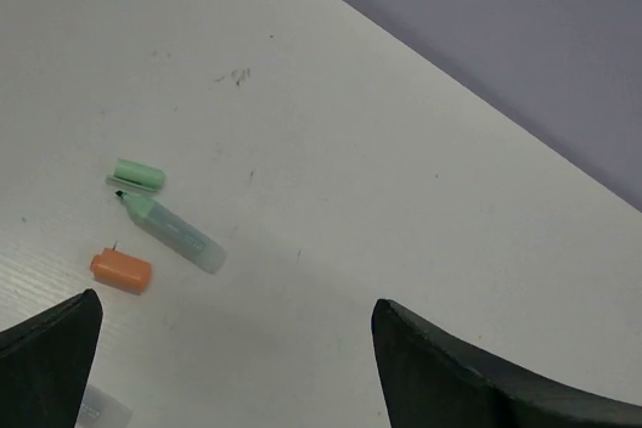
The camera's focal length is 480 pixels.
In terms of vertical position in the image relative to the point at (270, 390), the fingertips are further up.
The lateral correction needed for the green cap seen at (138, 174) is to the left.
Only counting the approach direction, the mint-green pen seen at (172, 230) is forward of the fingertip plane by 185 millimetres.
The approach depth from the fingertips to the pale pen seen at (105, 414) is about 47 millimetres.
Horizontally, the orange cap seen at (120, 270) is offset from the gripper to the left.
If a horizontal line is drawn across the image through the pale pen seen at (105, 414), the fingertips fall above it.
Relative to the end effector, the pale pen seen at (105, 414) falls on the left.
